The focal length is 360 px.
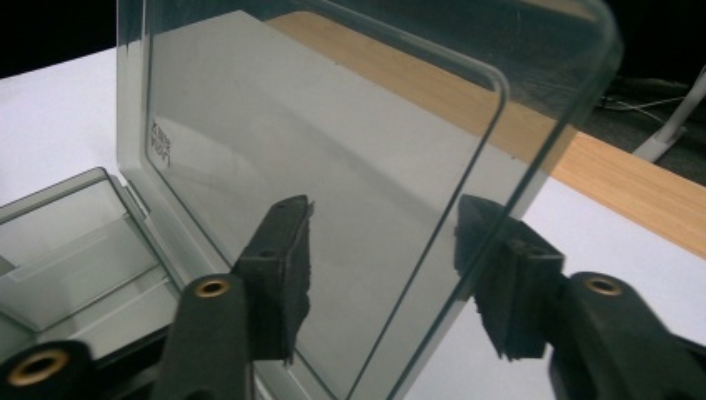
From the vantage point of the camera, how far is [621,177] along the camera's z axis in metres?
0.275

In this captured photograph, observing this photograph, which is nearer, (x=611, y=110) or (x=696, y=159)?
(x=696, y=159)

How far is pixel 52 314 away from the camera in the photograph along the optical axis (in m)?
0.176

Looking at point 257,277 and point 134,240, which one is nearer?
point 257,277

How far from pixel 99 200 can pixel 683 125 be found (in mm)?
1774

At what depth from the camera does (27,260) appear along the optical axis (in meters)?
0.199

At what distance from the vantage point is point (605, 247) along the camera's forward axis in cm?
20.7

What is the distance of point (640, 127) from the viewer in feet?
4.496

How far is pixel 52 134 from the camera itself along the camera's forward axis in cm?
29.3

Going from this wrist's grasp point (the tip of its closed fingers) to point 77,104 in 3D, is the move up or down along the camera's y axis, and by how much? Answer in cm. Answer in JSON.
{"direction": "up", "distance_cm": 9.3}

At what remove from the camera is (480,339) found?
6.80 inches

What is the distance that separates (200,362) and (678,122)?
5.258 ft

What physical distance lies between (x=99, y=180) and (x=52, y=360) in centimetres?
18.2

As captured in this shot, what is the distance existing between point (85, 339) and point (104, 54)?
0.367m

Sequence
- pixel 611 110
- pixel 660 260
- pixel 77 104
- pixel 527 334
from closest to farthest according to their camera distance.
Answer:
pixel 527 334, pixel 660 260, pixel 77 104, pixel 611 110

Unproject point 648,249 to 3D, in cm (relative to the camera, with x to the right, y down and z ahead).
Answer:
(17.0, 2.8, 20.6)

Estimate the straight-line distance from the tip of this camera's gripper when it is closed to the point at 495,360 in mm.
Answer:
103

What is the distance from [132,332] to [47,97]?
0.987 ft

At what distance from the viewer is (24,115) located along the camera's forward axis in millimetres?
310

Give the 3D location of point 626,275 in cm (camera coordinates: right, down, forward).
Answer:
(14.9, 4.1, 19.5)

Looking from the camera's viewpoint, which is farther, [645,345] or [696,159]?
[696,159]

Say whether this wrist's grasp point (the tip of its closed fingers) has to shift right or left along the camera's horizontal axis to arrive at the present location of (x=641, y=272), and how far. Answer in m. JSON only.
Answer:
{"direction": "right", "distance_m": 0.149}

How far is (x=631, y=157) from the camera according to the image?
0.291m

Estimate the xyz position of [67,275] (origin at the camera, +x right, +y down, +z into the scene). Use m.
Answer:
(-0.135, 0.036, 0.171)

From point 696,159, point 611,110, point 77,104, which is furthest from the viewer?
point 611,110

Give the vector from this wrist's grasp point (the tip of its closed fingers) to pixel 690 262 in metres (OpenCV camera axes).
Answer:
(0.179, 0.028, 0.088)
